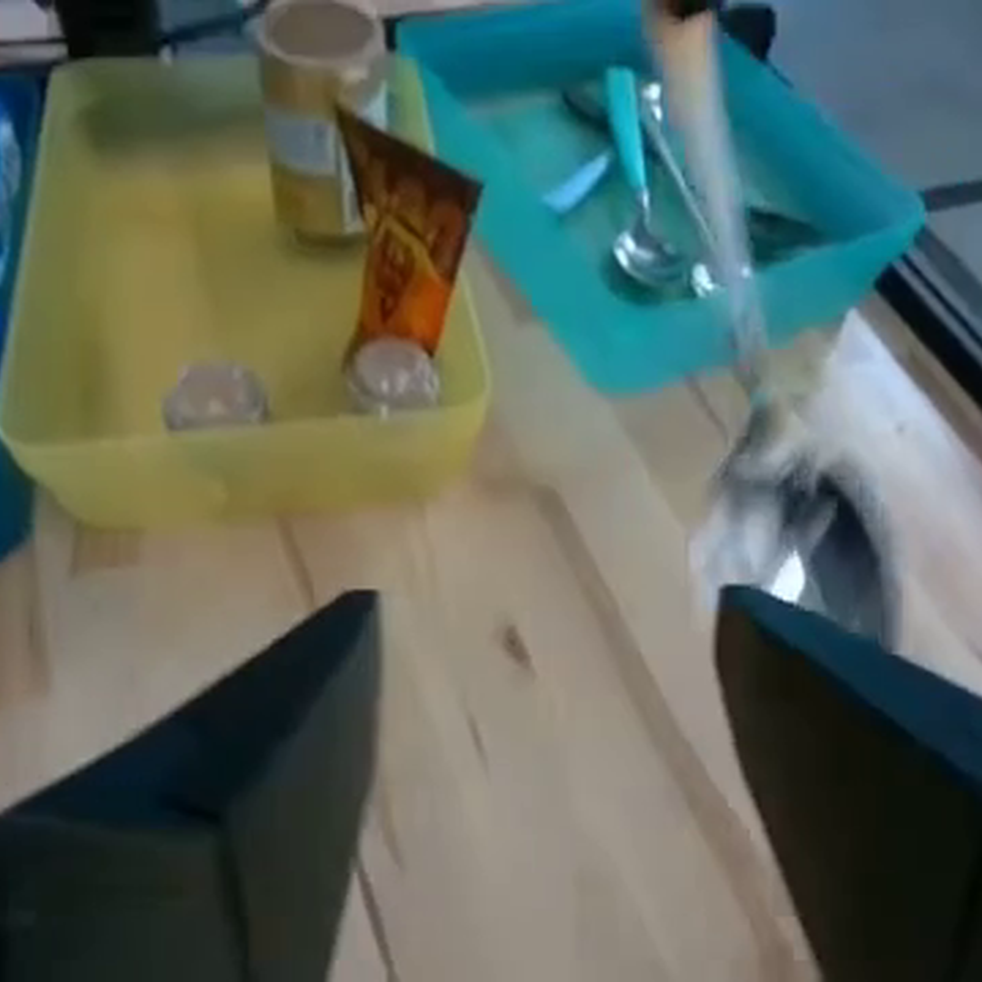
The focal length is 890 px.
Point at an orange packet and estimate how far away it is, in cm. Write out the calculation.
Pixel: (418, 195)
Edges: (408, 142), (420, 346)
Size in the image = sqrt((420 - 408)^2 + (346 - 142)^2) = 204 px
Real size ≈ 8.1 cm
Distance from the camera = focal length * real size / size in the image = 890 * 8.1 / 204 = 35.3 cm
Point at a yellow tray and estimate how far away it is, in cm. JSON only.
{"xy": [170, 282], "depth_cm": 46.0}
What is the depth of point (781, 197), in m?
0.521
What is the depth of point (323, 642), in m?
0.089
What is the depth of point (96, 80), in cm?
47.4
